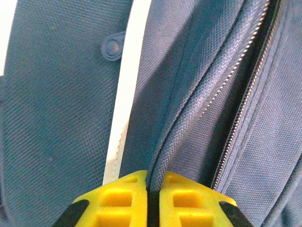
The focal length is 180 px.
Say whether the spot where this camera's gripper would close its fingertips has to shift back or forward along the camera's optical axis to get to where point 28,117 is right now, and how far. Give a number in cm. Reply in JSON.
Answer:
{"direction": "forward", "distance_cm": 2.7}

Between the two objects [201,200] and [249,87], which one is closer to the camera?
[201,200]

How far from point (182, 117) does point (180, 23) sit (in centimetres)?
5.4

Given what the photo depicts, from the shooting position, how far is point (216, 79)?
0.067m

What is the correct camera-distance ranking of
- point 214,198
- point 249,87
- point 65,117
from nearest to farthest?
point 214,198, point 249,87, point 65,117

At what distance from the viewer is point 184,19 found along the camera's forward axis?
3.67 inches

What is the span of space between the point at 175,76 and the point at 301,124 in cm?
7.3

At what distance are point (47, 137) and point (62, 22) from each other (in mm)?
72

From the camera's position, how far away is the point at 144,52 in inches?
3.87

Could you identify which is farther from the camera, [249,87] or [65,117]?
[65,117]

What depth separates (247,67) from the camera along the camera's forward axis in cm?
8.6

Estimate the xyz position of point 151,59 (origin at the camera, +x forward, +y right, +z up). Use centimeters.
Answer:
(9.9, 0.0, 2.9)

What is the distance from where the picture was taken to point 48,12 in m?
0.110

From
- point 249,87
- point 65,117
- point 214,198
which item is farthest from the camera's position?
point 65,117

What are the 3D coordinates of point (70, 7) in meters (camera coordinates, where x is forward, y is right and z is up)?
(0.108, -0.048, 0.063)

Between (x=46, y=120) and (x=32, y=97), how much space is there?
0.058 ft

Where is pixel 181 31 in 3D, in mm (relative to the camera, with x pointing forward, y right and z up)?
(94, 16, 42)

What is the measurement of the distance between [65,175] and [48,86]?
5.8 cm

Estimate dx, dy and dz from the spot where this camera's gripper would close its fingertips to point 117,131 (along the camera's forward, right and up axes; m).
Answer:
(0.013, -0.020, 0.024)

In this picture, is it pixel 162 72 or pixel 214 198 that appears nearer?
pixel 214 198

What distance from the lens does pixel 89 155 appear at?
0.112m

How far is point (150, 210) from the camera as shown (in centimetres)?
7.1

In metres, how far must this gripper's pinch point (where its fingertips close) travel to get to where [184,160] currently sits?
0.020

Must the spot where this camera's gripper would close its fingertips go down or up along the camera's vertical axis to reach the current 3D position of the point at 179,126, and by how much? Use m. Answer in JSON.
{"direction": "up", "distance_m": 0.029}

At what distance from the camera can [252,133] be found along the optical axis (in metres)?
0.098

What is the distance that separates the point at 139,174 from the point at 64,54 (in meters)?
0.083

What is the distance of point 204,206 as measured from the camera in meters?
0.061
